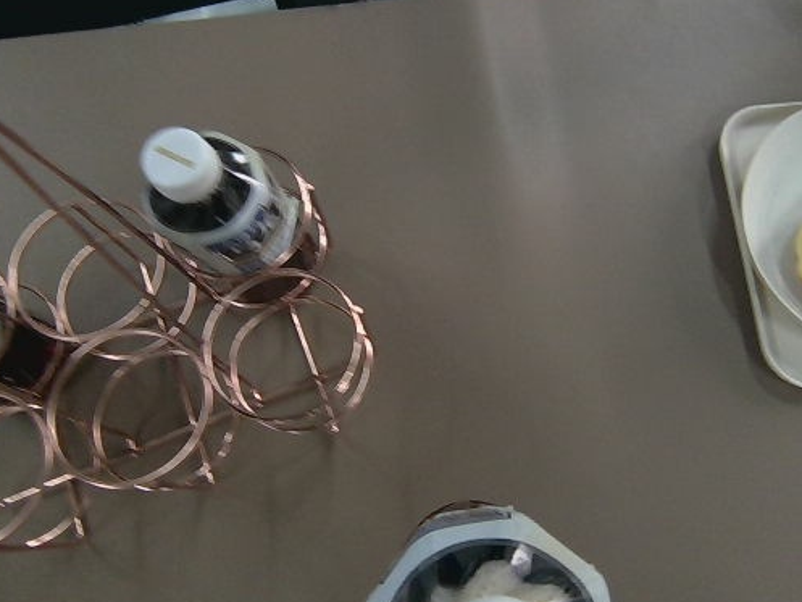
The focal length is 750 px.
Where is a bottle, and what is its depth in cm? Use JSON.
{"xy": [212, 197], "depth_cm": 34.7}
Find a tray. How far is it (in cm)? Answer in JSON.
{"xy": [801, 355], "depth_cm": 52.7}
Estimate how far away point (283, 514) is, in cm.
49.4
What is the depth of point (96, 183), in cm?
56.1
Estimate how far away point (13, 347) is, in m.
0.457
